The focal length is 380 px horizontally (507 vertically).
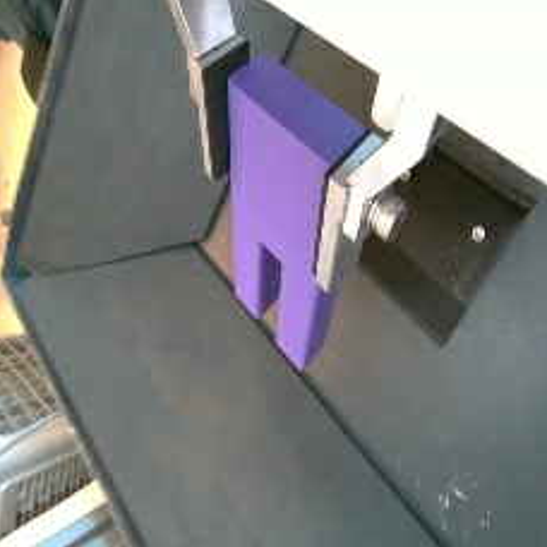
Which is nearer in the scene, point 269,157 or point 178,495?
point 269,157

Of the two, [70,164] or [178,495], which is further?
[70,164]

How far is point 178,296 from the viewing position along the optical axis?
45.9 cm

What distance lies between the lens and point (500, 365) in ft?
1.088

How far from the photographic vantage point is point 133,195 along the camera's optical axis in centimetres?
45.5

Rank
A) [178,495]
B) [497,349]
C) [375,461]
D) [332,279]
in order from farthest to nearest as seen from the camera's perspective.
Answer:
[375,461], [178,495], [497,349], [332,279]

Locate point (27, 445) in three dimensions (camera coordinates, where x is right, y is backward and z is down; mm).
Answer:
(-529, -774, 277)

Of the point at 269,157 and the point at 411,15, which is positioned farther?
the point at 269,157

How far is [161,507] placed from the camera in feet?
1.172

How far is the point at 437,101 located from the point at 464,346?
1.046 ft

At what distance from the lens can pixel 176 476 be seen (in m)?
0.369

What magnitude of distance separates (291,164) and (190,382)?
1.068 ft

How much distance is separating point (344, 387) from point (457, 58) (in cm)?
35.9

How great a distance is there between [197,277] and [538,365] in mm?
358

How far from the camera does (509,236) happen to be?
0.321m

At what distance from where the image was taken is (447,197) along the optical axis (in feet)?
1.127

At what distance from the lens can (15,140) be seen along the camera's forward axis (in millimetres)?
2077

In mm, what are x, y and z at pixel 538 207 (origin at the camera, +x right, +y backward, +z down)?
(220, -317, -41)

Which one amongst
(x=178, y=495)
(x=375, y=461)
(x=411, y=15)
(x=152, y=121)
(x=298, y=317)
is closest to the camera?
(x=411, y=15)

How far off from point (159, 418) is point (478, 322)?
12.64 inches

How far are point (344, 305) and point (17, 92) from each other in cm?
238.5

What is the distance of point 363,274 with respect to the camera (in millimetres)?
389

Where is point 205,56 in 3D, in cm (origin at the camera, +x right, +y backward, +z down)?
(-2.4, -12.8, -5.6)
